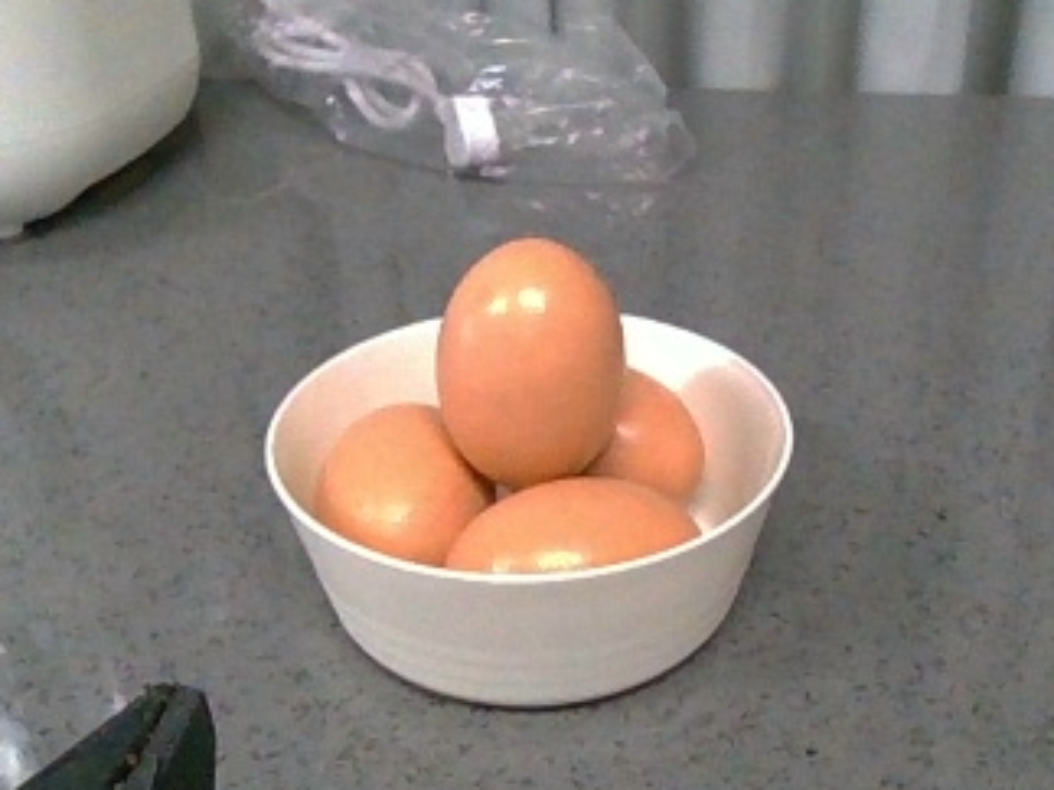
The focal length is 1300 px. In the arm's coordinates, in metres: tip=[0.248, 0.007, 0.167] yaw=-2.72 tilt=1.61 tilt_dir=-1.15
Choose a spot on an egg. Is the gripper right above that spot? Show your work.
Egg: pixel (533, 337)
Spot straight below the gripper: below the image
Error right in the image ≈ -0.027 m
Error up in the image ≈ 0.177 m
Image right, in the arm's axes = (cos(yaw), sin(yaw)) = (cos(-2.72), sin(-2.72)) = (-0.912, -0.409)
Image up, in the arm's axes = (-sin(yaw), cos(yaw)) = (0.409, -0.912)
Move = error right * image right + error up * image up = -0.027 * (-0.912, -0.409) + 0.177 * (0.409, -0.912) = (0.097, -0.150) m
Goal = tip + move = (0.248, 0.007) + (0.097, -0.150) = (0.345, -0.143) m
Distance to move = sqrt(0.097^2 + (-0.150)^2) = 0.179 m
Lined up (within 0.02 m)? 0.179 >= 0.02, so no
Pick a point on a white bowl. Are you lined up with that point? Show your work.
White bowl: pixel (527, 641)
Spot straight below the gripper: below the image
Error right in the image ≈ -0.028 m
Error up in the image ≈ 0.135 m
Image right, in the arm's axes = (cos(yaw), sin(yaw)) = (cos(-2.72), sin(-2.72)) = (-0.912, -0.409)
Image up, in the arm's axes = (-sin(yaw), cos(yaw)) = (0.409, -0.912)
Move = error right * image right + error up * image up = -0.028 * (-0.912, -0.409) + 0.135 * (0.409, -0.912) = (0.081, -0.112) m
Goal = tip + move = (0.248, 0.007) + (0.081, -0.112) = (0.329, -0.105) m
Distance to move = sqrt(0.081^2 + (-0.112)^2) = 0.138 m
Lined up (within 0.02 m)? 0.138 >= 0.02, so no
